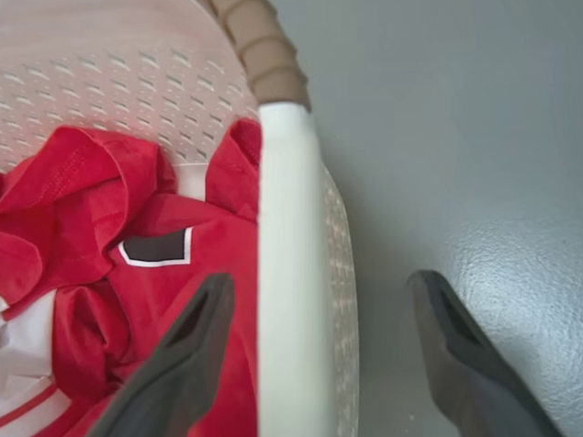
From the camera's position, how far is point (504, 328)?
18.5 centimetres

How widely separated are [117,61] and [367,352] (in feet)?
0.522

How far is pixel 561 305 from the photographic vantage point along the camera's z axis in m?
0.182

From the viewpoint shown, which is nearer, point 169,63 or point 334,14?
point 169,63

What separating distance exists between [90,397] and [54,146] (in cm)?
11.4

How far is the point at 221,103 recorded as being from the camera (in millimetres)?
183

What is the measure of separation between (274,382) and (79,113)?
17.4 cm

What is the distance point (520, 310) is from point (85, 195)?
0.675 ft

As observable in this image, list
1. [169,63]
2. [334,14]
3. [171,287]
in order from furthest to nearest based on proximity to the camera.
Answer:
[334,14], [171,287], [169,63]

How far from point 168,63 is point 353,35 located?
10.8 cm

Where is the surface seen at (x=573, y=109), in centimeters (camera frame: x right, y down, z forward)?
(12.3, -4.7, 19.4)

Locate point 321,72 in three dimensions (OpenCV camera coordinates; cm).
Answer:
(1.6, -7.4, 23.4)

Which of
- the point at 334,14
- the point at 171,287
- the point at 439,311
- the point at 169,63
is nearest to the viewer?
the point at 439,311

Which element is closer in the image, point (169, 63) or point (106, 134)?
point (169, 63)

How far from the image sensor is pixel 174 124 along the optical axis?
20.1 cm

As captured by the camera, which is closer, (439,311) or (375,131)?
(439,311)

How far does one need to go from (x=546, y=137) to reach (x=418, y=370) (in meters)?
0.117

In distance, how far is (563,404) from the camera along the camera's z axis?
17.4 centimetres

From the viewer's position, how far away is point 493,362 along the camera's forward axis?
0.255 feet

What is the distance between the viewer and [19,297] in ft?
0.685

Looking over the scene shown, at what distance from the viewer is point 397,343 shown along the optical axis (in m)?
0.200

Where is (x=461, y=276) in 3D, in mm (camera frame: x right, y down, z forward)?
(75, 26, 194)

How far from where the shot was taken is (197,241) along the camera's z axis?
19.9 centimetres
